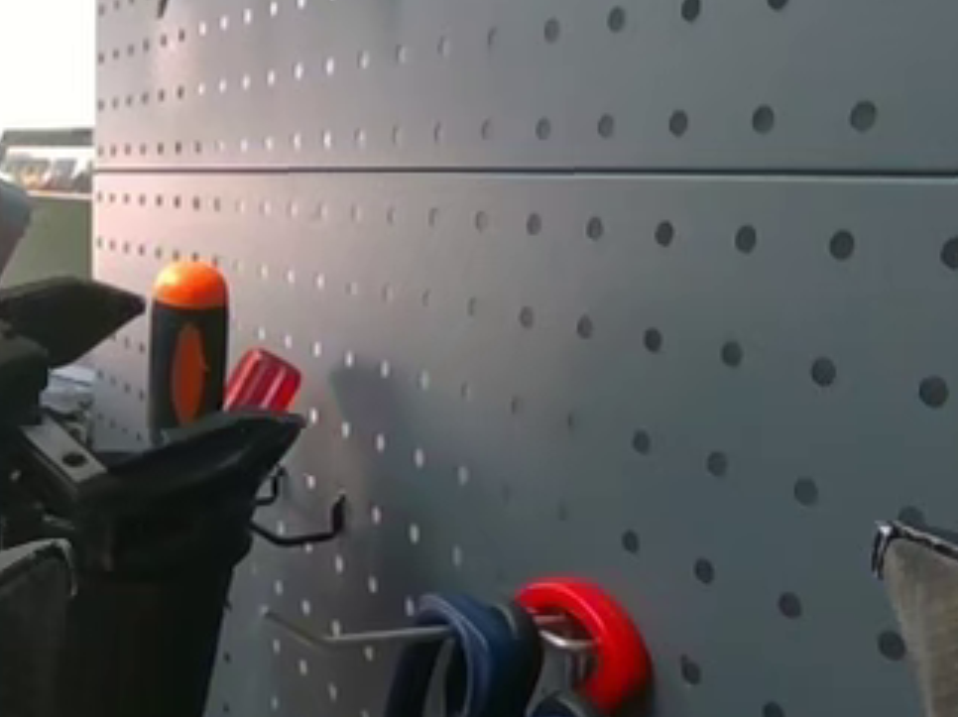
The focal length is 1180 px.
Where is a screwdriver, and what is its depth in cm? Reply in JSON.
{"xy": [188, 290], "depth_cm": 31.8}
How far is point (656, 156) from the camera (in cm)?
26.0
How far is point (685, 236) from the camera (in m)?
0.254
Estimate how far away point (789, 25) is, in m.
0.226
